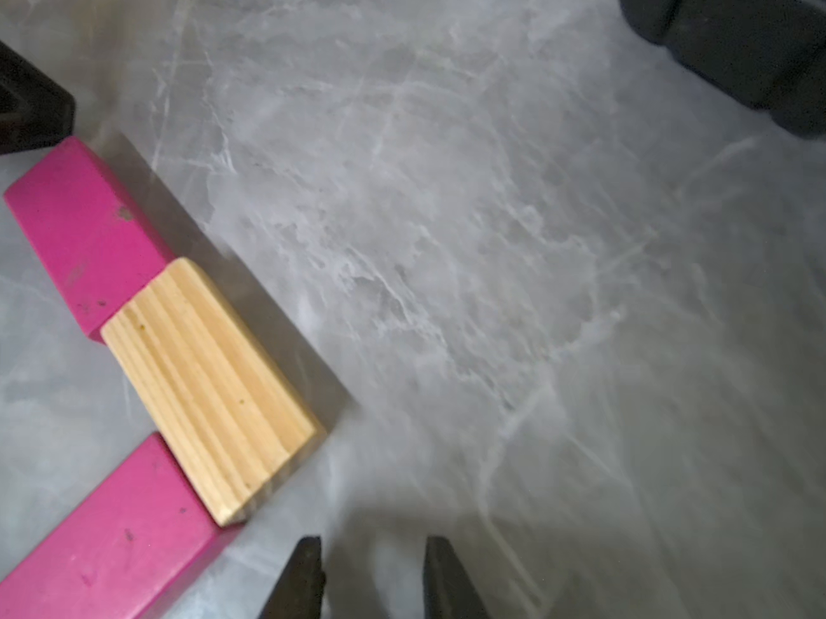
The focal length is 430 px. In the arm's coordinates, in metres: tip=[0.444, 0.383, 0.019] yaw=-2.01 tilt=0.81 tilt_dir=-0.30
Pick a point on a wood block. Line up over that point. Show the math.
Wood block: pixel (215, 386)
Where the gripper would land: (377, 558)
Gap right in the image ≈ -0.038 m
Gap up in the image ≈ 0.036 m
Image right, in the arm's axes = (cos(yaw), sin(yaw)) = (cos(-2.01), sin(-2.01)) = (-0.425, -0.905)
Image up, in the arm's axes = (-sin(yaw), cos(yaw)) = (0.905, -0.425)
Move = gap right × image right + gap up × image up = -0.038 × (-0.425, -0.905) + 0.036 × (0.905, -0.425) = (0.049, 0.019) m
New position = tip + move = (0.444, 0.383) + (0.049, 0.019) = (0.493, 0.402) m
Distance to move = √(0.049² + 0.019²) = 0.053 m
Lined up already (within 0.02 m)? 0.053 ≥ 0.02, so no
